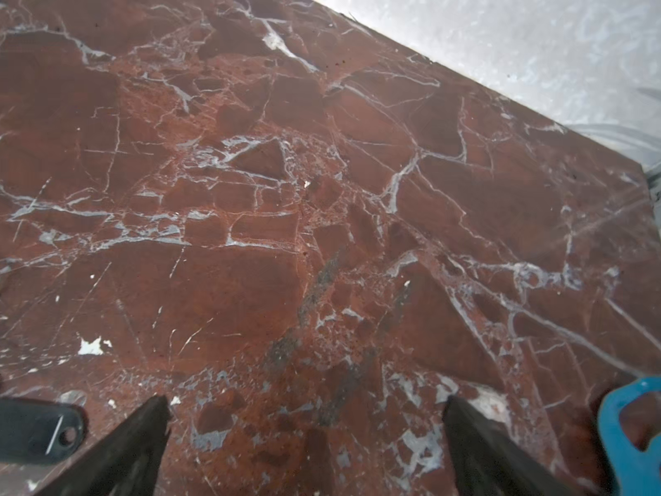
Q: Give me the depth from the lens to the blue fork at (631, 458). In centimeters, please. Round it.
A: 19
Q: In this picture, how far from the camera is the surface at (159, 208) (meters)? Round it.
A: 0.18
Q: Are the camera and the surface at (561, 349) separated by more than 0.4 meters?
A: no
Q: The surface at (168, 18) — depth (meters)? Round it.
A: 0.25
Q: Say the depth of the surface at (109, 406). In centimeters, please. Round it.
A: 13
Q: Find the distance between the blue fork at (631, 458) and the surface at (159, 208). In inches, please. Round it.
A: 13
